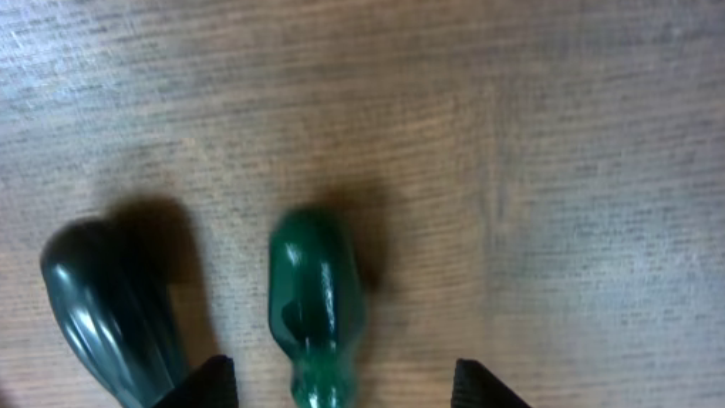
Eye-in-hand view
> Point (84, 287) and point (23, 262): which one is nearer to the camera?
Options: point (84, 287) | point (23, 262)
point (84, 287)
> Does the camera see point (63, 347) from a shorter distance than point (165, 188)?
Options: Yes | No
No
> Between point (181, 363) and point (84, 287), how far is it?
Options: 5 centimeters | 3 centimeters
3 centimeters
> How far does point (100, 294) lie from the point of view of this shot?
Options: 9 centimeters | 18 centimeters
9 centimeters
